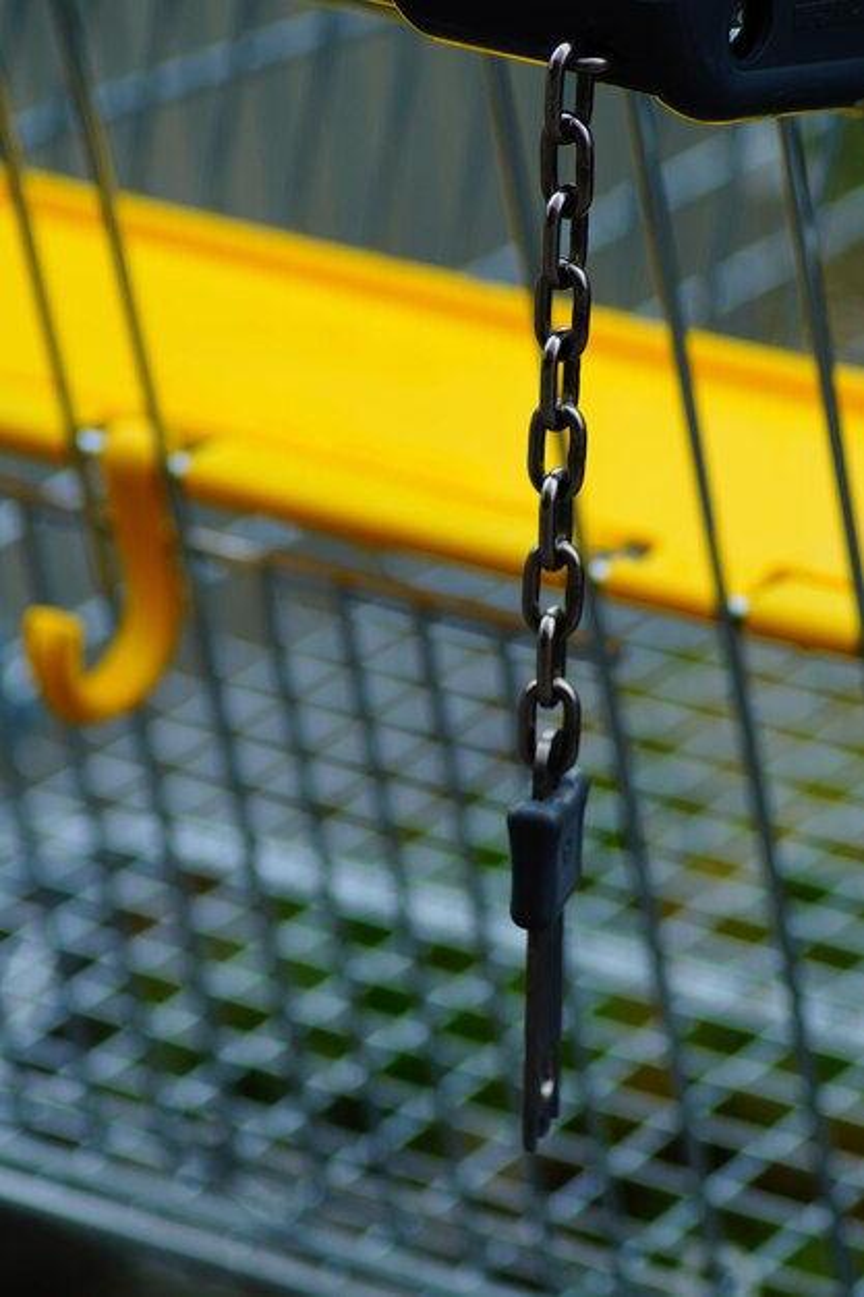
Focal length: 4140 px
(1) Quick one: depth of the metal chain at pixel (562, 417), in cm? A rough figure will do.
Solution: Around 84 cm
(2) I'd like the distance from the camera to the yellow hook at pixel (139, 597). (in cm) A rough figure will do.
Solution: Around 126 cm
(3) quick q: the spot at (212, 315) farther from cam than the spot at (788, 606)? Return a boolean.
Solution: True
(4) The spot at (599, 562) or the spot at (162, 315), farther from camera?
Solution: The spot at (162, 315)
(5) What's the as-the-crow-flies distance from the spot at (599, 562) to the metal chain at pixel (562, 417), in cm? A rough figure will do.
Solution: Around 33 cm
